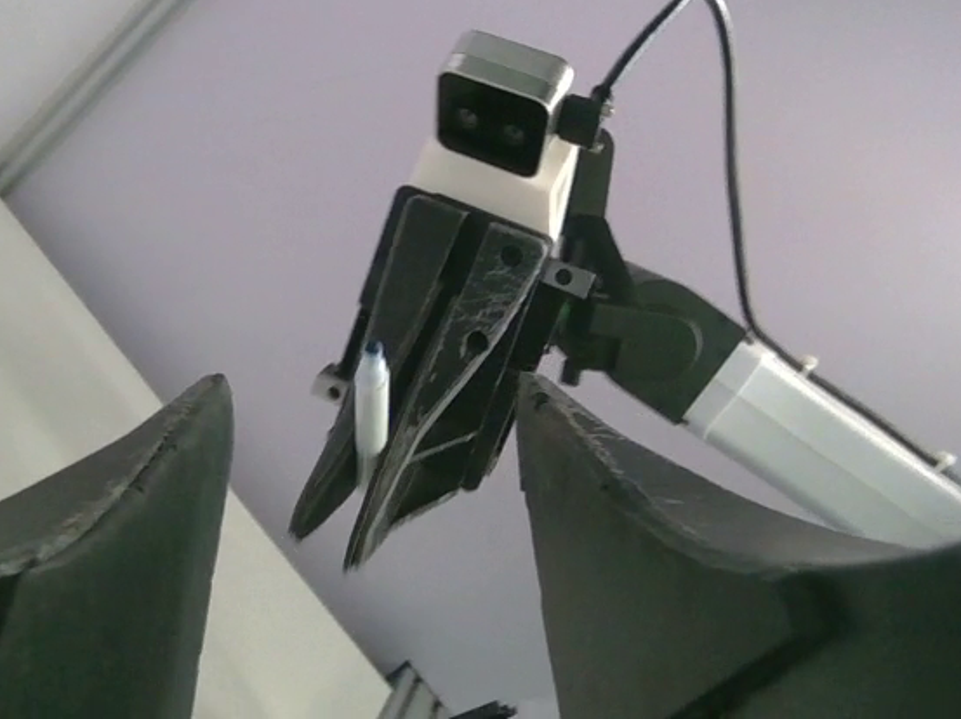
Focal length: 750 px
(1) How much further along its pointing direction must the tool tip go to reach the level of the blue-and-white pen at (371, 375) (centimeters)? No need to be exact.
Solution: Around 3 cm.
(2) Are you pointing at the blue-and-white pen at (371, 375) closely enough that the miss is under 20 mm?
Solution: No.
